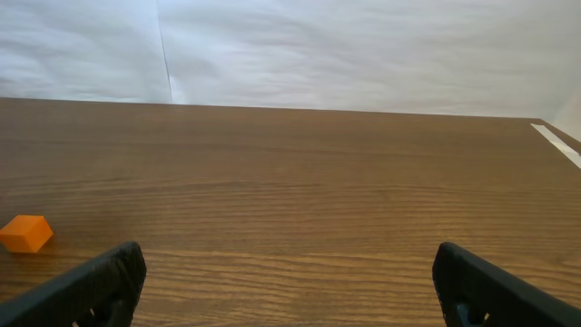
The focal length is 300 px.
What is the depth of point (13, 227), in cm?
28.7
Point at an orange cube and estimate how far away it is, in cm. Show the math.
Pixel: (24, 232)
Edges: (26, 214), (26, 252)
Size in the image = 252 - 214 = 38 px
Actual size ≈ 3.8 cm
Distance from the camera = focal length * actual size / size in the image = 300 * 3.8 / 38 = 30.0 cm
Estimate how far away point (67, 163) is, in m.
0.424
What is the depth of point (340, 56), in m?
0.561
